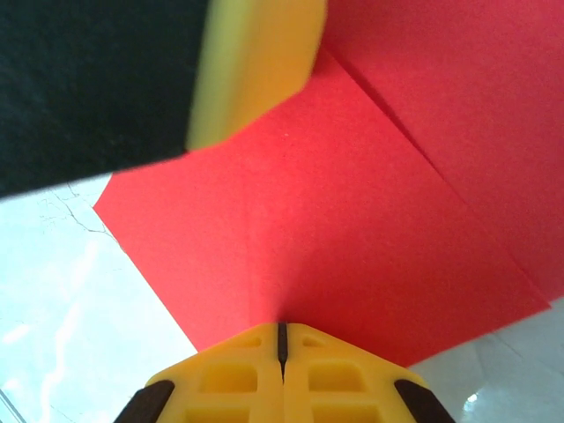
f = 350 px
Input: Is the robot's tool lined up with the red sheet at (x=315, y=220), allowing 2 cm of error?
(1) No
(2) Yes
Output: (1)
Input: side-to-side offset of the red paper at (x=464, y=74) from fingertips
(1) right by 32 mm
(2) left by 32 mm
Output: (1)
